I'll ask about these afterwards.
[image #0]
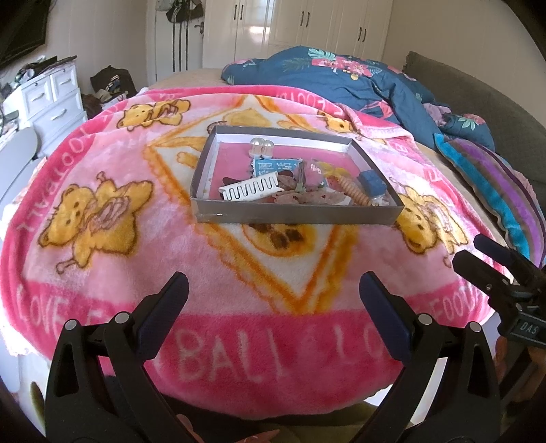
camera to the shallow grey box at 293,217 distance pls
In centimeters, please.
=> roughly 26.5 cm
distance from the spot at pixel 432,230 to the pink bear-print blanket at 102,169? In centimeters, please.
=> roughly 62.7 cm
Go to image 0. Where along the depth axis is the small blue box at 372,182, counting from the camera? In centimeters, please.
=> roughly 29.3 cm
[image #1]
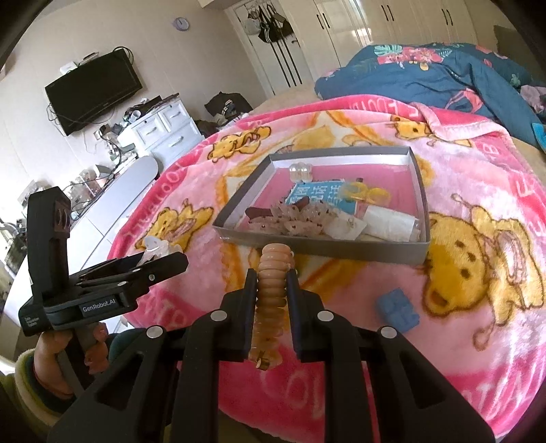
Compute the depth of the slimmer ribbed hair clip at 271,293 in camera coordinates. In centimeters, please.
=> roughly 11.1 cm
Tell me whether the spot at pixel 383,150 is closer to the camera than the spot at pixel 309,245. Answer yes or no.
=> no
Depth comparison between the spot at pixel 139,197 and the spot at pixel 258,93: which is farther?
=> the spot at pixel 258,93
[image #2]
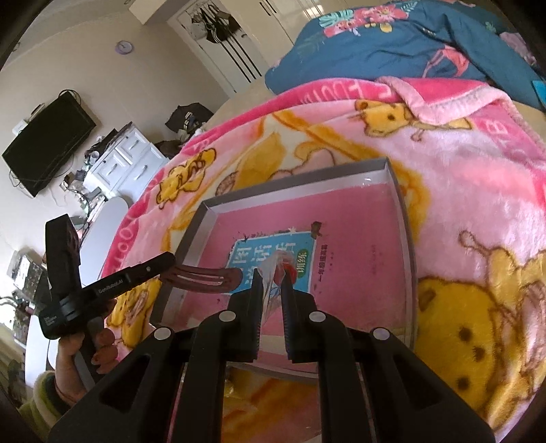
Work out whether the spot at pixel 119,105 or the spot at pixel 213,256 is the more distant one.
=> the spot at pixel 119,105
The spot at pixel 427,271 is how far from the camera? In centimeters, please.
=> roughly 15.1 cm
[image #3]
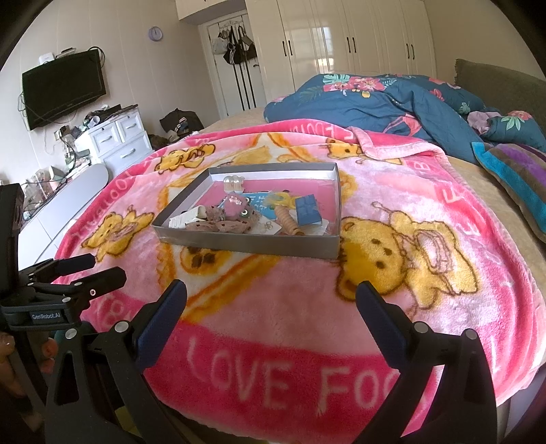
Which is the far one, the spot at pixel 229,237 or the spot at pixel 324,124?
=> the spot at pixel 324,124
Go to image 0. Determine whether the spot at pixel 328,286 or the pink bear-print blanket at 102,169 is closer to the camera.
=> the spot at pixel 328,286
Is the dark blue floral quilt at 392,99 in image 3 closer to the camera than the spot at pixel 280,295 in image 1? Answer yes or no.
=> no
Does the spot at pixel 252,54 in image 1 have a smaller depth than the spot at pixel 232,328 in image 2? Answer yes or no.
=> no
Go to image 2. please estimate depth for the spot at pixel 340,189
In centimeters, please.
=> roughly 26.3 cm
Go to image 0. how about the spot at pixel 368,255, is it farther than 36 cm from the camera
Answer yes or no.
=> no
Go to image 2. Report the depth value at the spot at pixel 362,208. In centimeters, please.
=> roughly 23.1 cm
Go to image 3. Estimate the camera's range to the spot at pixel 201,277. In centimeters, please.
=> roughly 27.0 cm
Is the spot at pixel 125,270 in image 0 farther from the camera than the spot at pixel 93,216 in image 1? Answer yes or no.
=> no
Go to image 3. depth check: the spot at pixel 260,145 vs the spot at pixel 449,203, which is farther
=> the spot at pixel 260,145
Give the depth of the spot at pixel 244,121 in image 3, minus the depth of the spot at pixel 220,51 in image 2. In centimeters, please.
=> -108.7 cm
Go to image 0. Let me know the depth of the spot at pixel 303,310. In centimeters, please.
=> roughly 19.7 cm
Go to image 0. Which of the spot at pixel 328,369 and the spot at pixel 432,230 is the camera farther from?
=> the spot at pixel 432,230
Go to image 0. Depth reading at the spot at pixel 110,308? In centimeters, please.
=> roughly 15.5 cm
